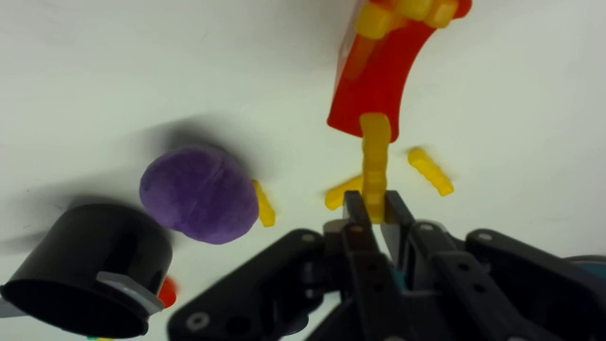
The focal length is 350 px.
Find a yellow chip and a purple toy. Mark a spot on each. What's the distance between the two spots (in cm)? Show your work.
Yellow chip: pixel (375, 156), depth ~ 15.8 cm
Purple toy: pixel (198, 194), depth ~ 23.7 cm
Gap in the image plane ~ 10.7 cm
Depth gap = 23.7 - 15.8 = 7.9 cm
Distance = sqrt(gap in the image plane**2 + depth gap**2) = sqrt(10.7**2 + 7.9**2) = 13.3 cm
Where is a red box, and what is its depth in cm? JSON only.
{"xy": [374, 85], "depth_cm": 17.9}
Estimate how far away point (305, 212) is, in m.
0.333
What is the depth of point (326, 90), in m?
0.240
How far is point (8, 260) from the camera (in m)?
0.405
